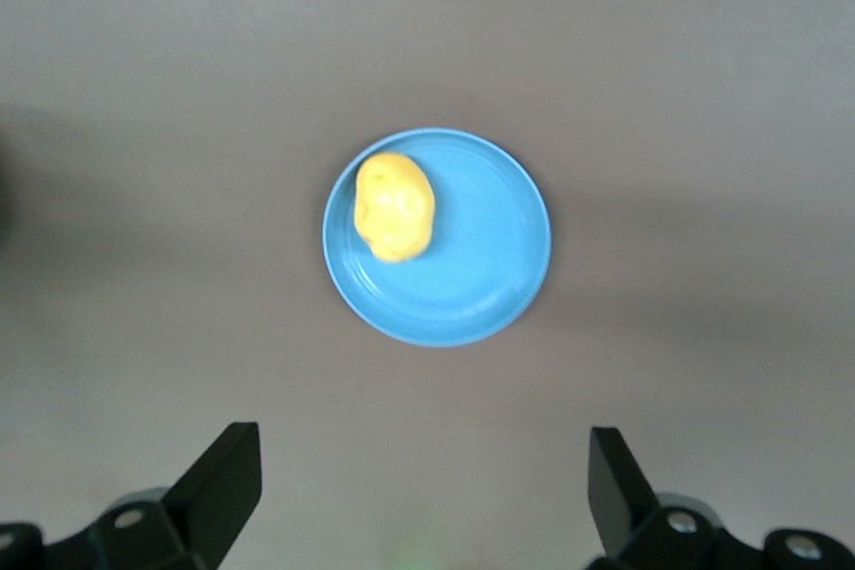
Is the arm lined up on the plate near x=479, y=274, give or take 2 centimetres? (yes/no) no
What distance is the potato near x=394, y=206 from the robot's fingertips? 30.4 centimetres
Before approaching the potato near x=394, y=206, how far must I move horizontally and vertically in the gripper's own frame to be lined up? 4.5 centimetres to the left; 4.8 centimetres up
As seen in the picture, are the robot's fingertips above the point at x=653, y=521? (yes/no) yes
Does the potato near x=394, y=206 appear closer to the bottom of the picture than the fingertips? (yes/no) no
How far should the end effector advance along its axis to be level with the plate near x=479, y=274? 35.5 centimetres
